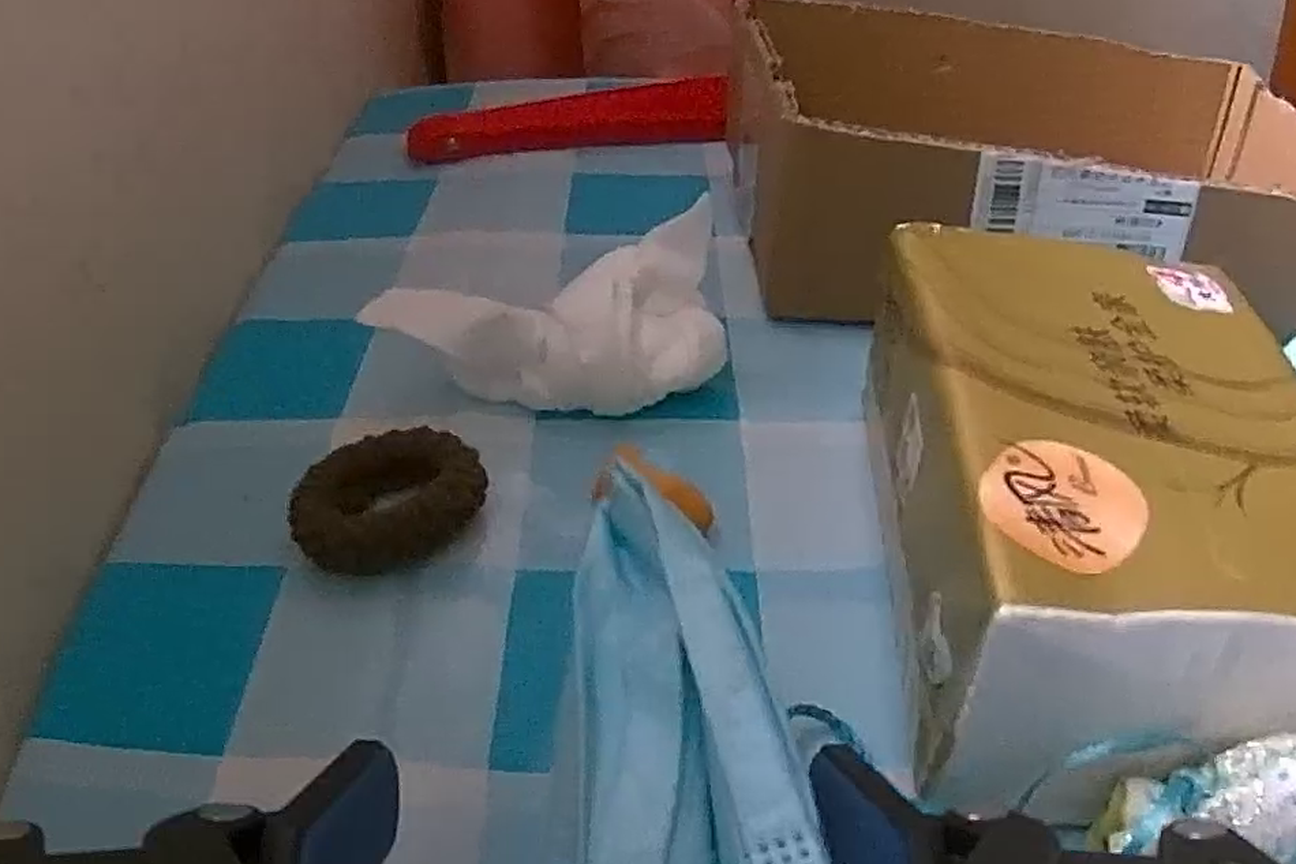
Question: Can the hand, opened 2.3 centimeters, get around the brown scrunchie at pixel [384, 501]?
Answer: No.

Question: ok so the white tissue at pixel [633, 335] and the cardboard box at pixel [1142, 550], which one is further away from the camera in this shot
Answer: From the camera's viewpoint, the farther of the white tissue at pixel [633, 335] and the cardboard box at pixel [1142, 550] is the white tissue.

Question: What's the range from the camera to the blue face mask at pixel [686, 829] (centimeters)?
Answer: Looking through the camera, the blue face mask at pixel [686, 829] is about 12.5 centimeters away.

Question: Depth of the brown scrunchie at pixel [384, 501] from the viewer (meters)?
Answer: The brown scrunchie at pixel [384, 501] is at a depth of 0.237 meters.

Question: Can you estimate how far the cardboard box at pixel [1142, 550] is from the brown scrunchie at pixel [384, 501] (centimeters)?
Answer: Between the brown scrunchie at pixel [384, 501] and the cardboard box at pixel [1142, 550], the distance is 16.5 centimeters.

